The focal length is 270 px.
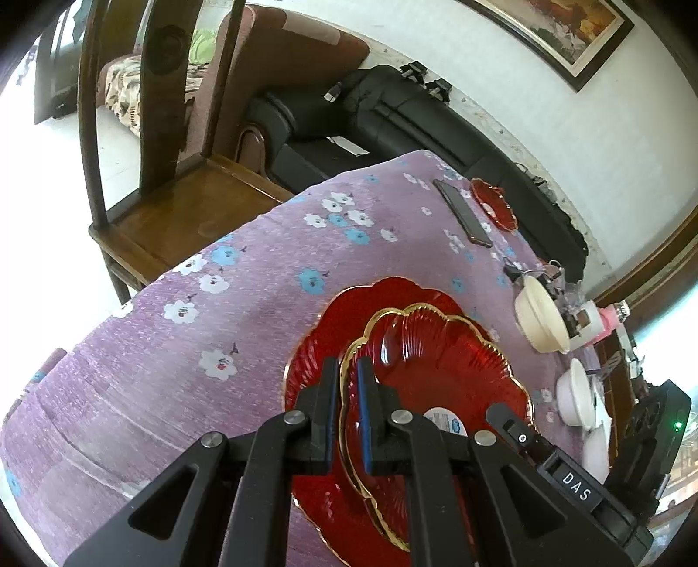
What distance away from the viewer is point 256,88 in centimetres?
87.8

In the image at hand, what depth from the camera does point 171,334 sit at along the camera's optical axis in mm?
128

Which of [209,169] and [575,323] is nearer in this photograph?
[575,323]

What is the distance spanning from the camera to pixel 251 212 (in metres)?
0.580

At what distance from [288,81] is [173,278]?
131.6cm

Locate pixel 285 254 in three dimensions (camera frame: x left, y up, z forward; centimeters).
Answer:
(4.7, 2.9, 19.8)

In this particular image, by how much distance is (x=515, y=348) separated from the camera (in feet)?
1.045

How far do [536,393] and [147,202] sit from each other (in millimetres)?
811

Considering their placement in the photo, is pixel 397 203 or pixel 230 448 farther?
pixel 397 203

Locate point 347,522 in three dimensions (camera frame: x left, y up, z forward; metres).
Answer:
(0.000, -0.101, 0.086)

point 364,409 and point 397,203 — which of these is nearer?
point 364,409

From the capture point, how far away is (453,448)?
69mm

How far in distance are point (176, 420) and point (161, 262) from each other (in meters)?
0.419

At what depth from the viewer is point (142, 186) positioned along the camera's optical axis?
1.403 ft

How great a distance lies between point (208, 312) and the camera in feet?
0.479

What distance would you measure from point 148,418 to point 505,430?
0.214 meters

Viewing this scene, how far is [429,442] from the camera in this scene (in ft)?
0.217

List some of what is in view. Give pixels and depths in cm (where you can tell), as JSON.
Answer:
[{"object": "wooden chair", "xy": [174, 183], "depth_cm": 50.9}, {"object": "white bowl", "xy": [575, 392]}, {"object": "cloth", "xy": [261, 279], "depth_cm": 17.7}, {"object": "larger red plate", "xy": [323, 344], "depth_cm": 13.0}, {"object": "gold-rimmed red glass plate", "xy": [441, 366]}, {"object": "cream bowl", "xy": [541, 320], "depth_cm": 30.4}]
